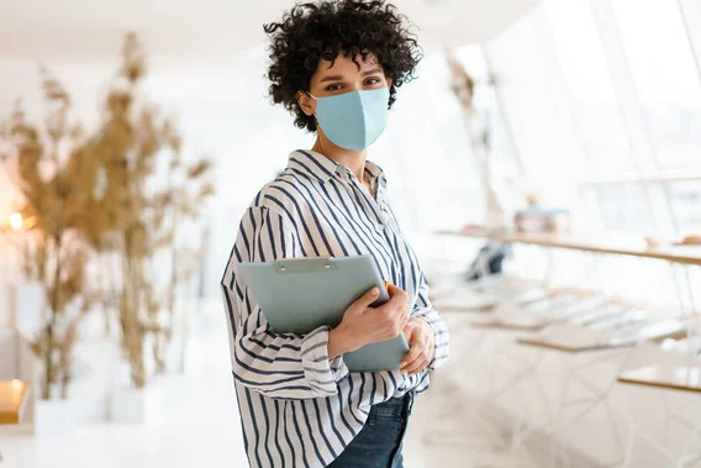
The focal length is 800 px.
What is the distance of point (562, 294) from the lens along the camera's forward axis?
188 inches

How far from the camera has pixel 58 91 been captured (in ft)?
17.7

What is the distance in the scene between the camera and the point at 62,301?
5464mm

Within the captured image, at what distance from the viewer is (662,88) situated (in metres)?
4.41

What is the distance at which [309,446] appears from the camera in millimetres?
1251

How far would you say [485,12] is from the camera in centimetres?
496

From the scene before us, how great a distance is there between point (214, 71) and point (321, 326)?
6818 millimetres

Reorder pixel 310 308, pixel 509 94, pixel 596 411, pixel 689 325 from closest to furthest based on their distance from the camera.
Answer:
pixel 310 308 → pixel 689 325 → pixel 596 411 → pixel 509 94

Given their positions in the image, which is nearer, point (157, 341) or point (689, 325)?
point (689, 325)

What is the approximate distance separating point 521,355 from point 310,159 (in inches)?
168

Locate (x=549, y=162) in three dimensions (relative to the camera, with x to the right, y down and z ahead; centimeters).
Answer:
(145, -52, 581)

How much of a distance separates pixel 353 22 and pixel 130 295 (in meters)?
4.75

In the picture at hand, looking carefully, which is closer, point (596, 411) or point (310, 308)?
point (310, 308)

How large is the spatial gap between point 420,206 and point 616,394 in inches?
206

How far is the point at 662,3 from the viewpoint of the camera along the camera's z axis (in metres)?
4.25

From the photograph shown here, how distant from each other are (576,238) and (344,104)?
279 cm

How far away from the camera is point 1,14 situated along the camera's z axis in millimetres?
5082

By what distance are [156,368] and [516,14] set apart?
3.90 meters

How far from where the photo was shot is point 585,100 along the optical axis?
5213 millimetres

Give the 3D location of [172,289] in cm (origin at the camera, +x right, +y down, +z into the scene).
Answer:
(-147, 46, 662)

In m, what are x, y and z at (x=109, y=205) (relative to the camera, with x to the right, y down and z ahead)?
(-1.71, -0.20, 5.70)

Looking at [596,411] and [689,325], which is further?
[596,411]

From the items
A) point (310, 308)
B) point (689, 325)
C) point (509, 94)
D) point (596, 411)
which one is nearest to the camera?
point (310, 308)
